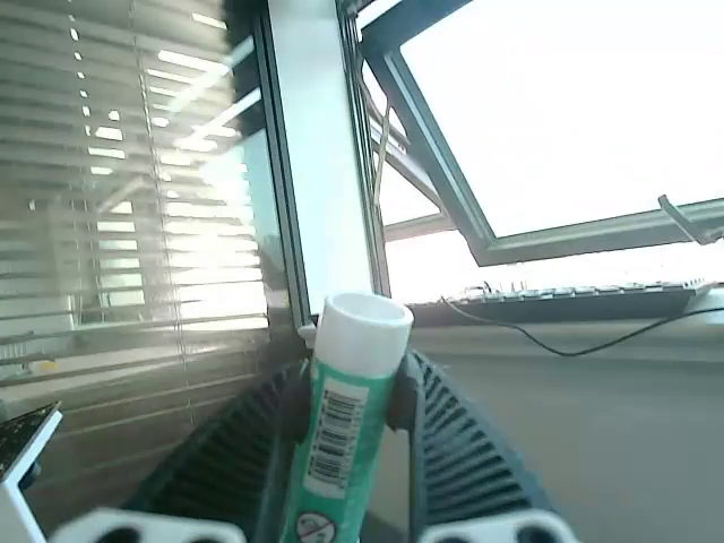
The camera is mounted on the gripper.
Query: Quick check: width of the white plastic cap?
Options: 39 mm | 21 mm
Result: 21 mm
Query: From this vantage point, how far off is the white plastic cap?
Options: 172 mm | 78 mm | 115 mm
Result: 115 mm
